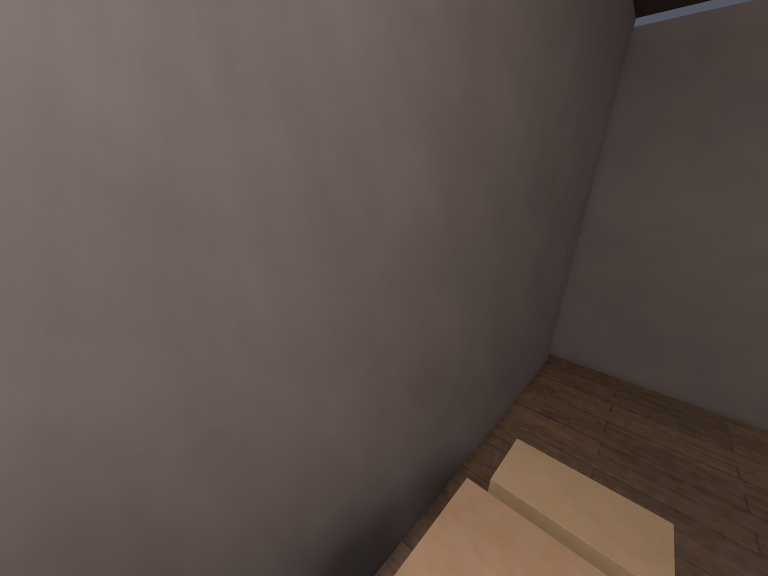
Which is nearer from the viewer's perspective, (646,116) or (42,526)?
(42,526)

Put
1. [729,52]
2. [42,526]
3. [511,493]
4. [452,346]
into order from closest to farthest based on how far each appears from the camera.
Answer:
1. [42,526]
2. [452,346]
3. [511,493]
4. [729,52]

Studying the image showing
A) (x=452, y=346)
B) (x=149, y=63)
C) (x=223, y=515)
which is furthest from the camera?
(x=452, y=346)

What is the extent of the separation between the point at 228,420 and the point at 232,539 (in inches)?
10.08

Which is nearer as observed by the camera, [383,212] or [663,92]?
[383,212]

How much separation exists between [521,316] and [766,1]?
2.14 metres

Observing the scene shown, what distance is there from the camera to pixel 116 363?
362 mm

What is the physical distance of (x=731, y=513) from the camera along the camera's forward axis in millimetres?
1378

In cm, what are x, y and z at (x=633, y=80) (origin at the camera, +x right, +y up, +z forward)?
(166.0, 138.1, 203.7)

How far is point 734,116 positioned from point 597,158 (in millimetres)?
670

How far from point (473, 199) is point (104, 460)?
94.6 centimetres

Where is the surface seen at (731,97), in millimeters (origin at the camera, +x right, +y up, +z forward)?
(2017, 1106, 1777)

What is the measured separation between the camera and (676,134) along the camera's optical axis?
6.398 ft

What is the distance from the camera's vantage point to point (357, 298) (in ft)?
2.12

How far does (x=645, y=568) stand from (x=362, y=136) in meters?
1.47

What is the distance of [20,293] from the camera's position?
29.2cm

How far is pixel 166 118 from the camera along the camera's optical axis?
0.34 metres

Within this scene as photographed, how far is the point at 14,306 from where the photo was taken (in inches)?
11.46

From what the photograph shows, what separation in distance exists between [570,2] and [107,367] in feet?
5.42

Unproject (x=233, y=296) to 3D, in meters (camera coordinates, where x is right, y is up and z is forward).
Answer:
(-0.220, -0.012, 0.446)

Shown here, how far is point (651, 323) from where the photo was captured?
7.229 ft

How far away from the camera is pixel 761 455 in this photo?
172.7 cm

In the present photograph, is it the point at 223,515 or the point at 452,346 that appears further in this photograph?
the point at 452,346
